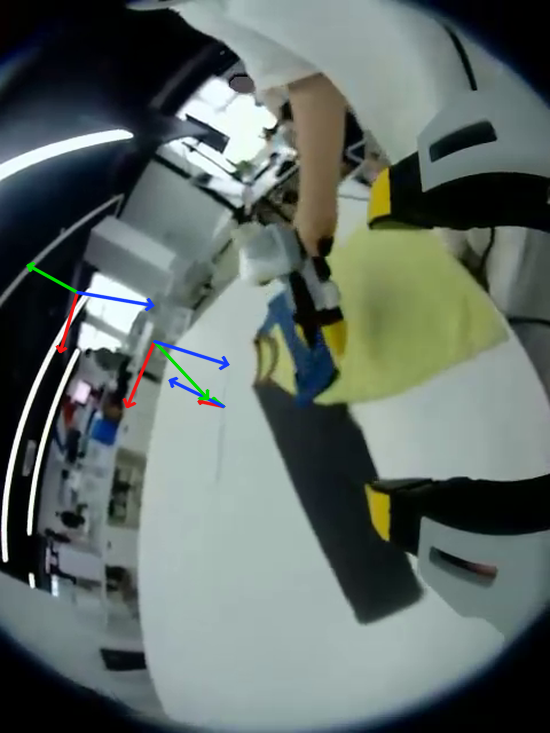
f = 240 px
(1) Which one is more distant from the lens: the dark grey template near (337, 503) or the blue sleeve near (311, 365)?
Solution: The blue sleeve
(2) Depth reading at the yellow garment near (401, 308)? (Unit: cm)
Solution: 30.9 cm
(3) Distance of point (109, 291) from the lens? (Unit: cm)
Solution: 502.7 cm
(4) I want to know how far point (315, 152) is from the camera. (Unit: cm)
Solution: 23.6 cm
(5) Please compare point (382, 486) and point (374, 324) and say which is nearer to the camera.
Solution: Point (382, 486)
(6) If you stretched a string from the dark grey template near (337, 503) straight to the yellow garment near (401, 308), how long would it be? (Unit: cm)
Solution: 28.0 cm
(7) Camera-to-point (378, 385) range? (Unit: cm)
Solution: 29.3 cm
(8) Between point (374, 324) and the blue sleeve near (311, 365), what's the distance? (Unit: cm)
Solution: 12.6 cm
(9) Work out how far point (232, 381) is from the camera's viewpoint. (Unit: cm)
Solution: 59.7 cm
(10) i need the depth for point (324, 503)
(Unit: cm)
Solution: 27.2 cm
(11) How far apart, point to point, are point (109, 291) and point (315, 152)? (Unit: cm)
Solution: 641.7 cm
